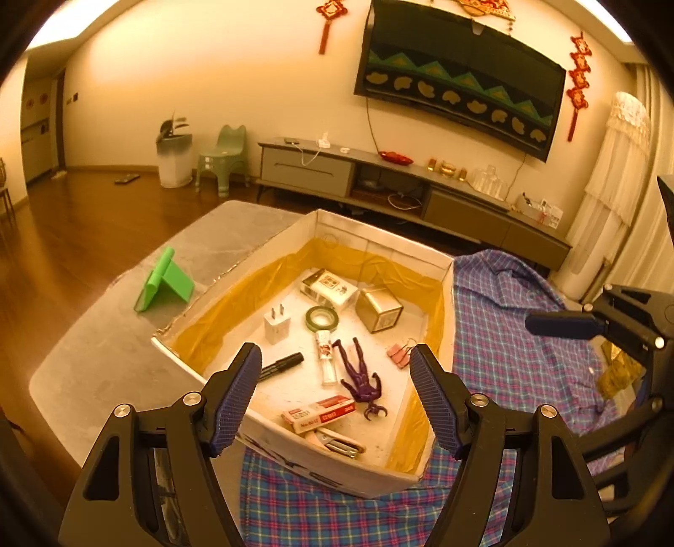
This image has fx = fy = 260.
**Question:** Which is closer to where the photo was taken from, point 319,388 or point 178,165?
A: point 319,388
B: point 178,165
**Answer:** A: point 319,388

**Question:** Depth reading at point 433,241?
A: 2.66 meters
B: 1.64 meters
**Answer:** B: 1.64 meters

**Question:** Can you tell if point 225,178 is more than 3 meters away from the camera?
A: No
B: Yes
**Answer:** A: No

